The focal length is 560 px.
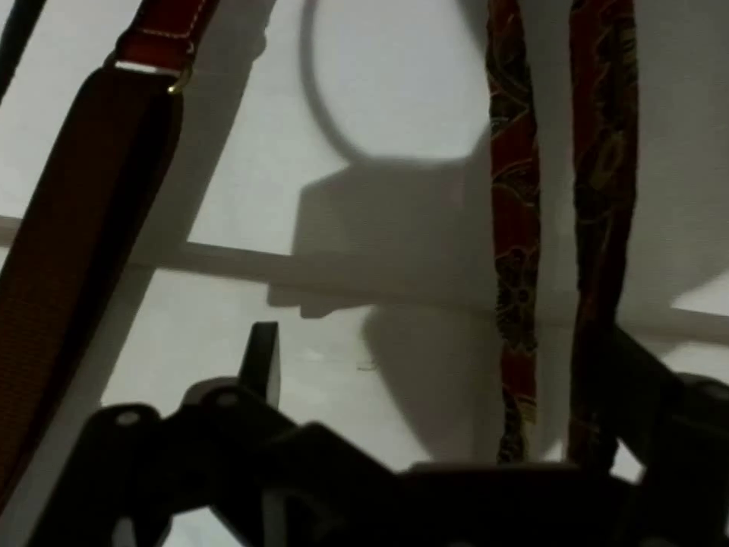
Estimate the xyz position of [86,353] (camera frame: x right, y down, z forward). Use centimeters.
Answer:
(-9.7, 2.8, 18.9)

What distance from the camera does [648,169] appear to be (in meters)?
0.229

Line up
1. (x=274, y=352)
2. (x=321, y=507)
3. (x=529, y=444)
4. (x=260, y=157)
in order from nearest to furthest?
1. (x=321, y=507)
2. (x=274, y=352)
3. (x=529, y=444)
4. (x=260, y=157)

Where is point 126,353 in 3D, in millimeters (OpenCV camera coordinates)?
(-84, 28, 190)

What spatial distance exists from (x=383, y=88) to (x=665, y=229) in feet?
0.405

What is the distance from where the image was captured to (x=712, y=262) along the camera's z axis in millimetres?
223

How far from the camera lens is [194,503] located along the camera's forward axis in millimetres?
114

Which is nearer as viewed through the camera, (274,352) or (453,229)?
(274,352)

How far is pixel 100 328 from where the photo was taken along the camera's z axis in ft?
0.626

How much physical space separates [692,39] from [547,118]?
0.074m

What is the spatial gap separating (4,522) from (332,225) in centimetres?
15.2

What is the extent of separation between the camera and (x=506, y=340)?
0.664 feet

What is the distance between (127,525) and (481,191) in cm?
17.8

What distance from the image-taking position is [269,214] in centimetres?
21.7

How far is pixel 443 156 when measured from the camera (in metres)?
0.224

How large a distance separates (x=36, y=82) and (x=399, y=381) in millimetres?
190

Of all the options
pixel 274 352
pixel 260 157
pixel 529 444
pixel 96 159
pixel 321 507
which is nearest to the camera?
pixel 321 507

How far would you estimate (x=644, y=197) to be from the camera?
227mm

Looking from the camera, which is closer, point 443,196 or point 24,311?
point 24,311

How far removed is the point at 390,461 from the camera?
19.4 cm

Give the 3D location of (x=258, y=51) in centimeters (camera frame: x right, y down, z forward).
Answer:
(-4.4, -9.3, 23.1)

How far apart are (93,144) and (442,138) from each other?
130 millimetres

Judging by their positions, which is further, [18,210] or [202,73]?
[202,73]
